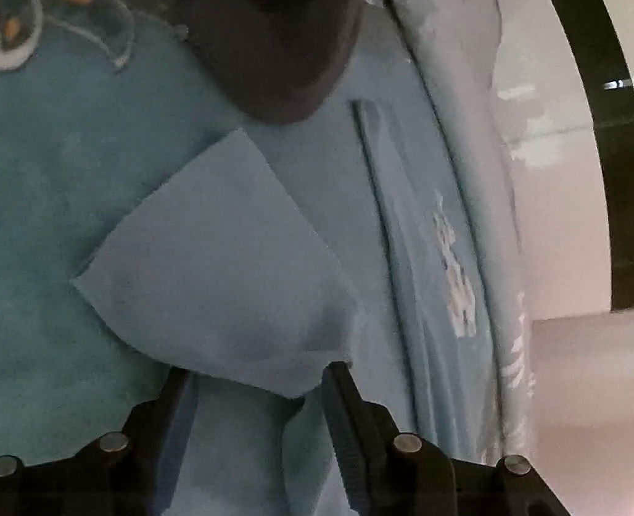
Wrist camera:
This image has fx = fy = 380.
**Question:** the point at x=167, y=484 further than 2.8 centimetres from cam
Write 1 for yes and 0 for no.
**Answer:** 1

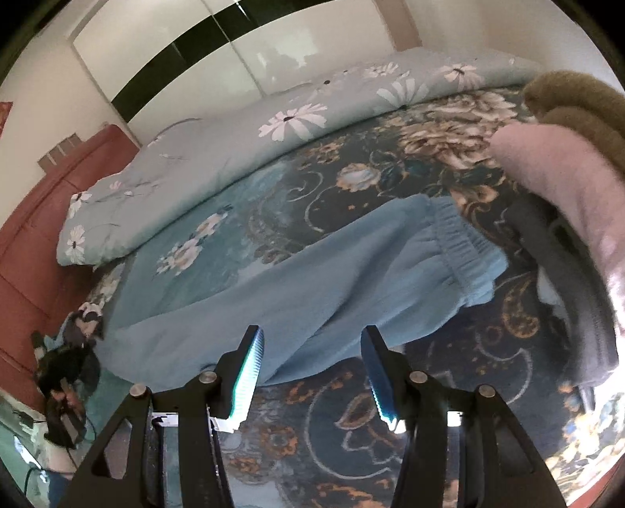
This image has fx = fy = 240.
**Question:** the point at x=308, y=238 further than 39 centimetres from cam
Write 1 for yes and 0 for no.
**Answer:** 0

